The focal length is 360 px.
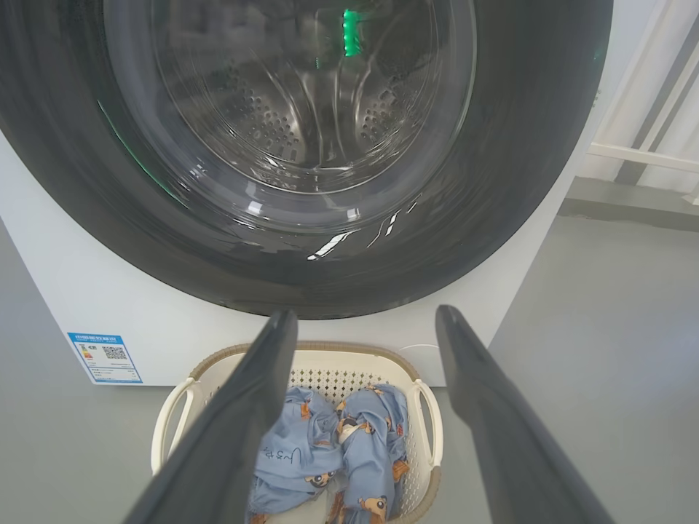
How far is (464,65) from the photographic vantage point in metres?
0.304

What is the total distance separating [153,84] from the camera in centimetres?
31.2

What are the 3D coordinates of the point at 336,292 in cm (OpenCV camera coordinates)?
(-1.3, 3.5, 39.9)

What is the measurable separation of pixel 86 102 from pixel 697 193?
1875 millimetres

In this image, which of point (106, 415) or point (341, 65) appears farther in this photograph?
point (106, 415)

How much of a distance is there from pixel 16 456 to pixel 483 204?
2.110 feet

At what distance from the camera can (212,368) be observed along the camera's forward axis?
1.507ft

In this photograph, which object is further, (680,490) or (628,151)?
(628,151)

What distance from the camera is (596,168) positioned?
1.388 meters

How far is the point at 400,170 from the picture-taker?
0.379 m

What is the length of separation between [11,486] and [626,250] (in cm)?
147.8

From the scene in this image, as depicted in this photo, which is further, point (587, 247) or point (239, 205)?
point (587, 247)

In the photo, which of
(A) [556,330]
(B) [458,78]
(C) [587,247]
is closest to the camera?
(B) [458,78]

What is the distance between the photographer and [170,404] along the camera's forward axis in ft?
1.285

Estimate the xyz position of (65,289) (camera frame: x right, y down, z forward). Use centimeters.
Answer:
(-32.3, 3.1, 42.6)

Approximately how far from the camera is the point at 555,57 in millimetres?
260

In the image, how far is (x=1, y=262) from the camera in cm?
74.5

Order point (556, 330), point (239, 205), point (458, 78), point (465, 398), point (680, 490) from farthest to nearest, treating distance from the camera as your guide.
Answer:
point (556, 330)
point (680, 490)
point (239, 205)
point (458, 78)
point (465, 398)

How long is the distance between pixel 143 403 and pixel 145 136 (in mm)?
405

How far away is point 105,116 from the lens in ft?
0.994

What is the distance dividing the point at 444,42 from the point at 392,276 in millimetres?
228

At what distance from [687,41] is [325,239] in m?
1.459

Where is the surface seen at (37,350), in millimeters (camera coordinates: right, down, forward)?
(-495, 141, 594)
